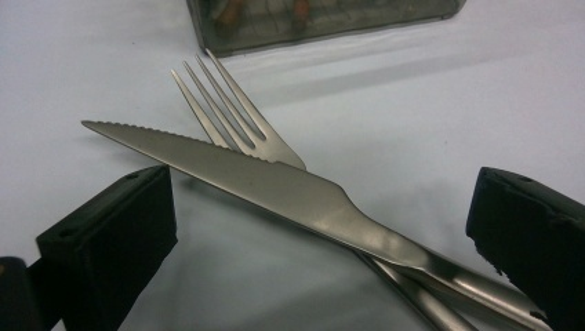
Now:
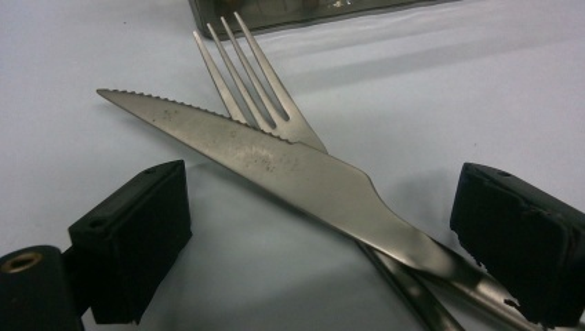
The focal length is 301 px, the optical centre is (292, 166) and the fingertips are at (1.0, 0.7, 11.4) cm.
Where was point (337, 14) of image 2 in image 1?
[322, 34]
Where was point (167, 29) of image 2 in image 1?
[172, 49]
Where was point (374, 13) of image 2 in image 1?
[354, 33]
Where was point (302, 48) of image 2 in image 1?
[292, 64]
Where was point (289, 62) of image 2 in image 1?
[281, 75]
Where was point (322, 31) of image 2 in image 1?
[308, 49]
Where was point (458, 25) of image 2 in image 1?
[428, 43]
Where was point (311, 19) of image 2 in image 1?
[299, 39]
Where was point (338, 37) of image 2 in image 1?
[323, 54]
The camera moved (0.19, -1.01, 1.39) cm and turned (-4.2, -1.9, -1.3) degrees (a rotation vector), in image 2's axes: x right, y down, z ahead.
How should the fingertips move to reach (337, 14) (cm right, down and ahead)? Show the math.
In image 1: (322, 34)
Lens distortion: small
With the camera's turn undone = (322, 34) rotated by (4.2, 1.9, 1.3) degrees = (337, 7)
Shift in y = 7 - 14 = -7 px, too small to triangulate
Depth: about 13.5 cm
Right of the camera = (x - centre x) * depth / focal length = (337 - 292) * 13.5 / 301 = 2.0 cm
Down from the camera = (y - centre y) * depth / focal length = (14 - 166) * 13.5 / 301 = -6.8 cm
From the fingertips = (right, down, depth) - fingertips = (2.0, -6.8, 13.5) - (1.0, 0.7, 11.4) = (1.0, -7.5, 2.1) cm
Would the fingertips close on that exact spot? no
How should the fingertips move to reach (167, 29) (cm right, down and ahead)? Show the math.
In image 1: (172, 49)
Lens distortion: small
With the camera's turn undone = (172, 49) rotated by (4.2, 1.9, 1.3) degrees = (183, 22)
Shift in x = 183 - 167 = 16 px
Pixels from centre = 183 - 292 = -109 px
Depth = (focal length * move right - pixels from centre * move ahead) / shift = (301 * 0.19 - (-109) * 1.39) / 16 = (57.19 - (-151.51)) / 16 = 208.7 / 16 = 13.0 cm
Right of the camera = (x - centre x) * depth / focal length = (167 - 292) * 13.0 / 301 = -5.4 cm
Down from the camera = (y - centre y) * depth / focal length = (29 - 166) * 13.0 / 301 = -5.9 cm
From the fingertips = (right, down, depth) - fingertips = (-5.4, -5.9, 13.0) - (1.0, 0.7, 11.4) = (-6.4, -6.6, 1.6) cm
Would the fingertips close on that exact spot? no
